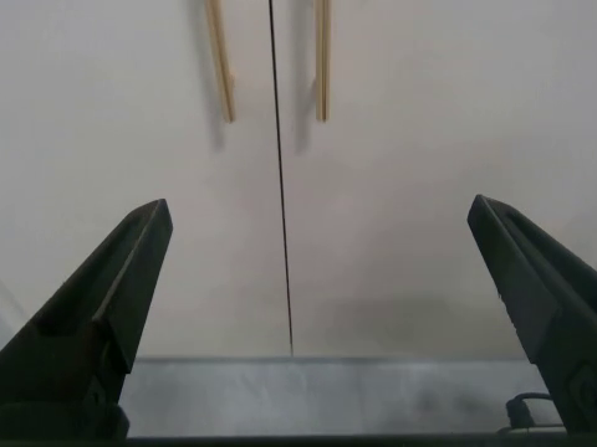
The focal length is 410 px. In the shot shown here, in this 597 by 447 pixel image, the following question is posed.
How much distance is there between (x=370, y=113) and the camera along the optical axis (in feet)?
1.11

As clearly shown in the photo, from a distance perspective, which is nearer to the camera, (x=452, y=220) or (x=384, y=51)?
(x=384, y=51)

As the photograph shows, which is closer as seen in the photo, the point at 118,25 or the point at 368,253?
the point at 118,25

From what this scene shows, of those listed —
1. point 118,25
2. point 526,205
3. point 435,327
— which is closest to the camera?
point 118,25

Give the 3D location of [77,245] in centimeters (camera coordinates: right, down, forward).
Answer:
(-24.9, 2.5, 45.1)

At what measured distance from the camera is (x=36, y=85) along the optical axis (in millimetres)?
318

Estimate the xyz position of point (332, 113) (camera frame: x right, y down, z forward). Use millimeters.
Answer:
(28, -91, 338)

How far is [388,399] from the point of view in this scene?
0.72 meters

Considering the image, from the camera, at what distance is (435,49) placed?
0.30m

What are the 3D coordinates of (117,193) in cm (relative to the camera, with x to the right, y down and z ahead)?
(-17.9, -3.0, 39.6)

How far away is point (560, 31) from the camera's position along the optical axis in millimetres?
295

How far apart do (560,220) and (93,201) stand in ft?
1.59

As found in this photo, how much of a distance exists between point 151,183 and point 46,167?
0.316ft

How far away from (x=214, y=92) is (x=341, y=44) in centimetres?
10.6

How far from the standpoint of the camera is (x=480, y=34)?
295 mm

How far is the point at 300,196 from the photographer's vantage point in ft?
1.32

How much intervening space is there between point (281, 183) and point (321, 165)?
0.143 feet

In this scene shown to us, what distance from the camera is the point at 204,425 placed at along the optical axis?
699 mm

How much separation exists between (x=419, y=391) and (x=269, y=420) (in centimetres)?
27.3

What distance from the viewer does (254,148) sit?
361 mm

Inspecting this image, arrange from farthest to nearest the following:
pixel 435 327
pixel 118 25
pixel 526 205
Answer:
1. pixel 435 327
2. pixel 526 205
3. pixel 118 25

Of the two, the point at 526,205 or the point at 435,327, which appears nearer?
the point at 526,205

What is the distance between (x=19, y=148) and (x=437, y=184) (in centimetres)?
38.8
